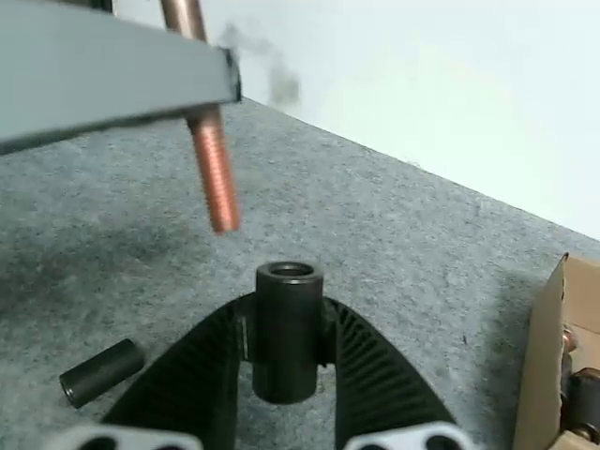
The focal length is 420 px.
Input: Please determine how far apart the loose black sleeve located at (101, 371) and the point at (62, 217) are. No need to be exact.
Output: Around 15 cm
Input: Who's closer to the camera, the point at (43, 174) or the loose black sleeve located at (101, 371)?
Output: The loose black sleeve located at (101, 371)
Input: Estimate the distance between the camera and the point at (22, 106). No need to be exact.
Output: Around 6 cm
